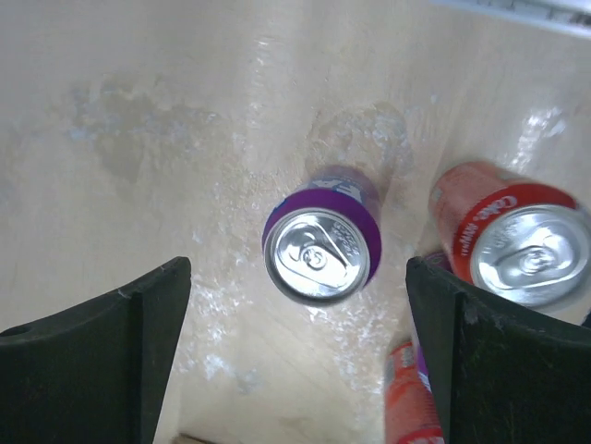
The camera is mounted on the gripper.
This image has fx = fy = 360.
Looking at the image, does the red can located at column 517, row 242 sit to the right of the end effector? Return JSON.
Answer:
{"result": true}
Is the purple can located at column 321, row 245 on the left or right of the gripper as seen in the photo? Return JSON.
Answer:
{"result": "right"}
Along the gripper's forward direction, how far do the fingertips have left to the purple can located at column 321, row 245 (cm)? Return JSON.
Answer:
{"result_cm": 2.5}
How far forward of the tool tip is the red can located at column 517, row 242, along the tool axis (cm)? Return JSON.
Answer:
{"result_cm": 1.4}
